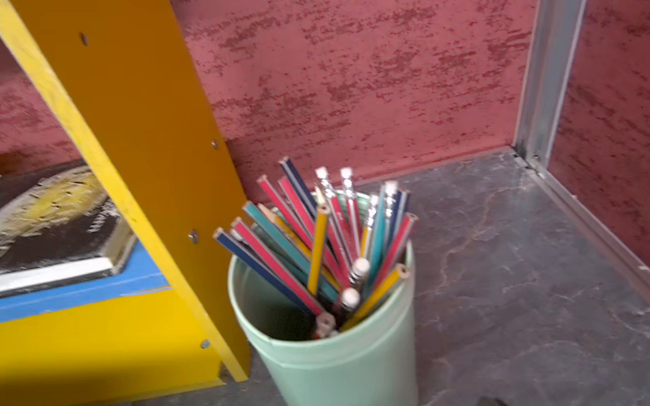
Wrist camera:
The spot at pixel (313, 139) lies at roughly 0.488m from the camera.
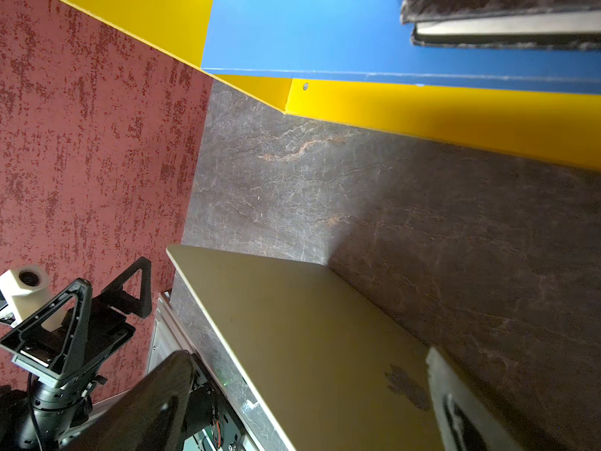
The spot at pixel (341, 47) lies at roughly 0.162m from the camera.
